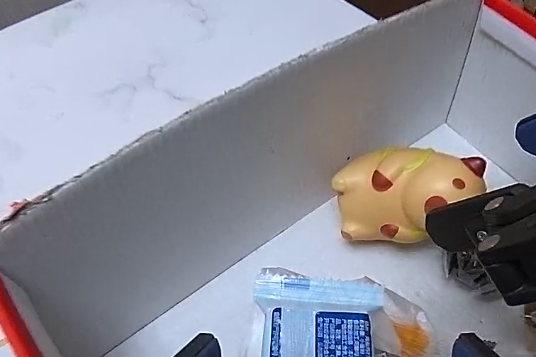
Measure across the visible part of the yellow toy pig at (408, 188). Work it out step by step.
Real size ≈ 4.8 cm
Edge pixels: (407, 147), (410, 244)
Size in the image = √((410 - 407)² + (244 - 147)²) = 97 px
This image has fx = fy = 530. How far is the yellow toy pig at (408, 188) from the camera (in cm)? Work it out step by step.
Depth = focal length × real size / size in the image = 530 × 4.8 / 97 = 26.2 cm
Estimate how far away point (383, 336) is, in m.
0.214
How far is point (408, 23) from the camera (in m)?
0.242
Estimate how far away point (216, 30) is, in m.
0.394
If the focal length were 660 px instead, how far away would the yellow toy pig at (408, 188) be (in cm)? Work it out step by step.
Depth = focal length × real size / size in the image = 660 × 4.8 / 97 = 32.7 cm
